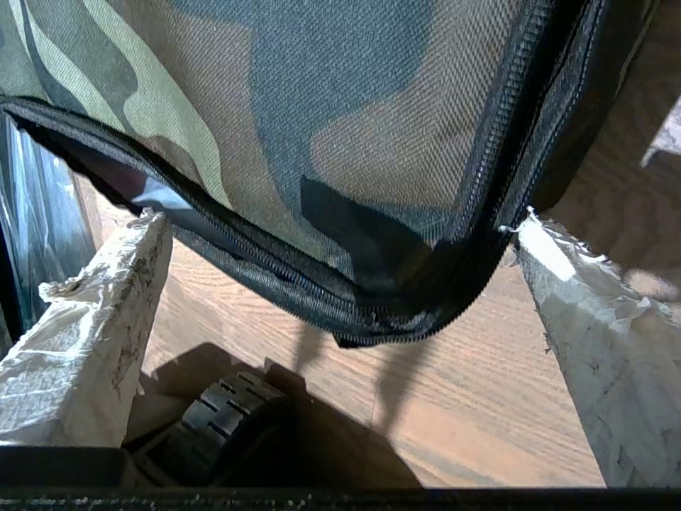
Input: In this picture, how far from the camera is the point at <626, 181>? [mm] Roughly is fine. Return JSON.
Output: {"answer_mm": 263}
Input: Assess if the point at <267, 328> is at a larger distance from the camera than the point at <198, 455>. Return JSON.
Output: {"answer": true}
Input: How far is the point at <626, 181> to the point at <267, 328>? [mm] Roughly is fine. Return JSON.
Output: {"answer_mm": 341}
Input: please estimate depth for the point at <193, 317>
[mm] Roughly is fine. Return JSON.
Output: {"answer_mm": 548}
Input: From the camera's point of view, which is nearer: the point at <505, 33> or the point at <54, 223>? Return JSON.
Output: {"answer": "point at <505, 33>"}
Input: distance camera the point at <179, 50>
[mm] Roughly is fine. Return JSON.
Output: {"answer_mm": 173}
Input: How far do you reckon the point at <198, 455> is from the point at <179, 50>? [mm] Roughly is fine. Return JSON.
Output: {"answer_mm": 326}
